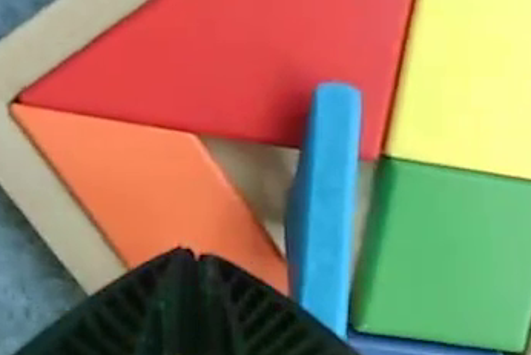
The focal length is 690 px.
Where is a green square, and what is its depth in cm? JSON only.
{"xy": [459, 242], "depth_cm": 13.5}
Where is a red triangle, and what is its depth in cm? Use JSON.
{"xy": [300, 6], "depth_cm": 12.7}
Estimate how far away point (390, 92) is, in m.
0.130
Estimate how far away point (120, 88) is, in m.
0.127
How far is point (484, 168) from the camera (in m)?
0.133
